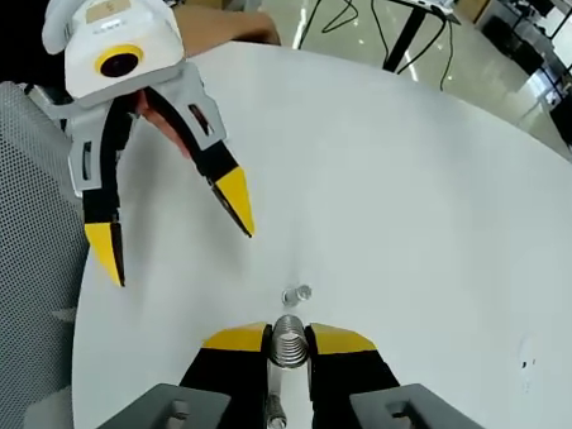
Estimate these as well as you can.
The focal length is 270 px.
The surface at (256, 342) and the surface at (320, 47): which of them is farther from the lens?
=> The surface at (320, 47) is more distant.
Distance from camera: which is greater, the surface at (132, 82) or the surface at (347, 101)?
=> That's the surface at (347, 101).
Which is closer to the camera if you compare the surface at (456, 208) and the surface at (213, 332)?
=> The surface at (213, 332) is in front.
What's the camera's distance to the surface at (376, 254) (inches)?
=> Estimated at 10.7 inches.
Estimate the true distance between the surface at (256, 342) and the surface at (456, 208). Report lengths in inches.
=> Around 13.3 inches.
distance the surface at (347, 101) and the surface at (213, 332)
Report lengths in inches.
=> It's about 13.3 inches.
